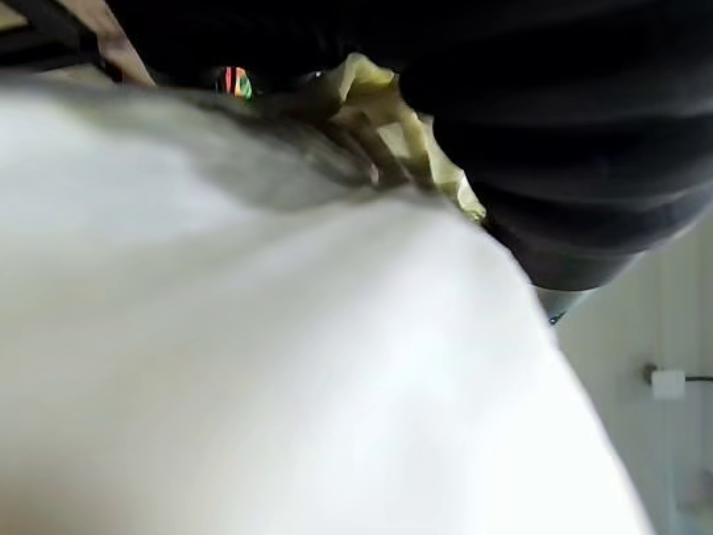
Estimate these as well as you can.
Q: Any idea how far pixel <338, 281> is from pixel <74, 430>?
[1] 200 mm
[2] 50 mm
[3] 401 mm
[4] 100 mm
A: [2]
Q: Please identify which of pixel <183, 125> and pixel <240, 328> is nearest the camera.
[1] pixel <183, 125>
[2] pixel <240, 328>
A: [2]
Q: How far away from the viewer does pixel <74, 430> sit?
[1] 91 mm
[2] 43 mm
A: [2]
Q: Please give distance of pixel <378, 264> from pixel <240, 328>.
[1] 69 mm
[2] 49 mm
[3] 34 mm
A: [3]
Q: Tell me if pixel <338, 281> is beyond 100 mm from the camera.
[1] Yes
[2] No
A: [2]
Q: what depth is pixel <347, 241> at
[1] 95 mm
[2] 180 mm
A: [1]
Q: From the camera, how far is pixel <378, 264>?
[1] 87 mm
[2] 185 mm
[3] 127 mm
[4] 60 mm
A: [1]
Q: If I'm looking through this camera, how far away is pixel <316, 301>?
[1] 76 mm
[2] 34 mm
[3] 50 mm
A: [1]
